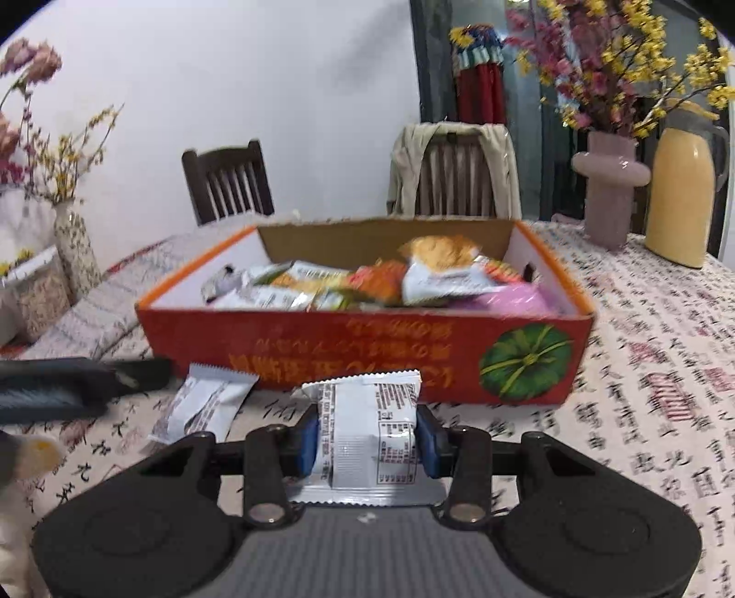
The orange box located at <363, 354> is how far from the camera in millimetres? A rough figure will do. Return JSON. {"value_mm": 201}
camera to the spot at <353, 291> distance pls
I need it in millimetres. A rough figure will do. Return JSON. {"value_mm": 232}
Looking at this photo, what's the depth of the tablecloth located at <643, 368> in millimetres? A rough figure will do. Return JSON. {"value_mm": 216}
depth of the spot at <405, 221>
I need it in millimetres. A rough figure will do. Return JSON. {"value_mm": 369}
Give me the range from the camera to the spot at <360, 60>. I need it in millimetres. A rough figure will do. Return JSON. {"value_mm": 1445}
